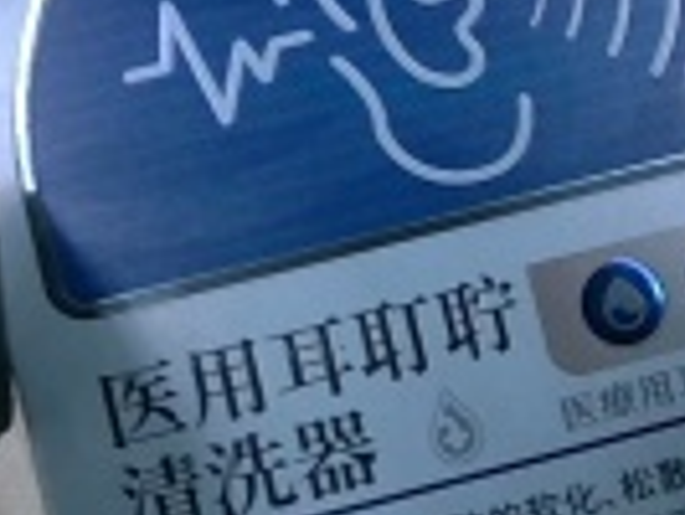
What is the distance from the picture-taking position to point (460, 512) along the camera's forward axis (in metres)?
0.100

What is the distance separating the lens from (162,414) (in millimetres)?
99

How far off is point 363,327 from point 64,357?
25 millimetres

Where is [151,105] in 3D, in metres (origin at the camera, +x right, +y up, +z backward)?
(-0.017, 0.014, -0.099)

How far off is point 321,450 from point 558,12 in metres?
0.044

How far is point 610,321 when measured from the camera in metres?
0.099

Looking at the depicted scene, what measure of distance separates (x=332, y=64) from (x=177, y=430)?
35 millimetres

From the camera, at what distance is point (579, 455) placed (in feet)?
0.327

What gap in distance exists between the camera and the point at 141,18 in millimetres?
98

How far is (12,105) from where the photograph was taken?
3.89 inches

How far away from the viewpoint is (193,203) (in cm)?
9.9

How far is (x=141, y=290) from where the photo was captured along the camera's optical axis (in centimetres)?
9.9

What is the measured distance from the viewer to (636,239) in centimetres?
9.9

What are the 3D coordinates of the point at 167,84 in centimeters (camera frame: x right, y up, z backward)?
(-1.5, 1.5, -9.8)

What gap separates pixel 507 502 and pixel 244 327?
28 mm

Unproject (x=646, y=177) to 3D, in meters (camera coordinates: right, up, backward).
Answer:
(0.027, 0.007, -0.099)
